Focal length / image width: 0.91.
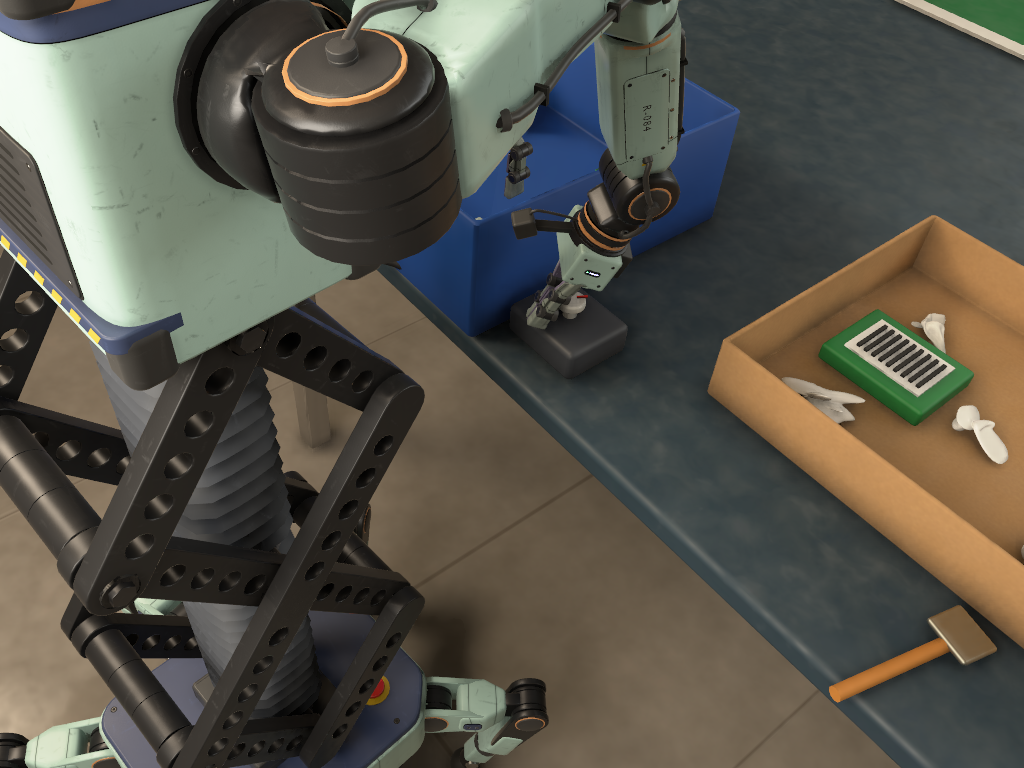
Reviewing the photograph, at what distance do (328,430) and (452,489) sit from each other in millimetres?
291

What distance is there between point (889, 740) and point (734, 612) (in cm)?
90.1

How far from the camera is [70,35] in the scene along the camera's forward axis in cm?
44.6

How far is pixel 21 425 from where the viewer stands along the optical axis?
0.807 metres

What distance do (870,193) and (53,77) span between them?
130.8cm

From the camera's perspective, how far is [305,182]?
46.7cm

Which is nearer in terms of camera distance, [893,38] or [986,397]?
[986,397]

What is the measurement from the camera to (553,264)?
1213 millimetres

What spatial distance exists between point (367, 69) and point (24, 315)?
49.7cm

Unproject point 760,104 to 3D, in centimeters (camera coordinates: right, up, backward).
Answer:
(43.8, 49.3, -165.8)

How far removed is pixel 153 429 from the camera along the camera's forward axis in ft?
2.188

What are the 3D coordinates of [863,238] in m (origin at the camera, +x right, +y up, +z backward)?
(0.525, 0.217, -1.403)

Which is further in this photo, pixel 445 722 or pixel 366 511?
pixel 366 511

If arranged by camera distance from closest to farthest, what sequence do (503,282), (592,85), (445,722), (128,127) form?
(128,127)
(503,282)
(445,722)
(592,85)

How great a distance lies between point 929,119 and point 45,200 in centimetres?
155.4

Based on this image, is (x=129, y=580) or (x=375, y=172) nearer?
(x=375, y=172)

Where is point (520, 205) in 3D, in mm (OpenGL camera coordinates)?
(10, 209, -1099)

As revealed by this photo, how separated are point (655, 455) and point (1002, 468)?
0.408 metres

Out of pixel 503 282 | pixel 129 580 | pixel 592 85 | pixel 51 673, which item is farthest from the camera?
pixel 51 673

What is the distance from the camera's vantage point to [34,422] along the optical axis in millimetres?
838

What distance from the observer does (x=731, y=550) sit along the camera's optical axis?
3.281 ft

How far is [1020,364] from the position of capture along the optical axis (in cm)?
122.5

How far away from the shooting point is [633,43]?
78.5 cm
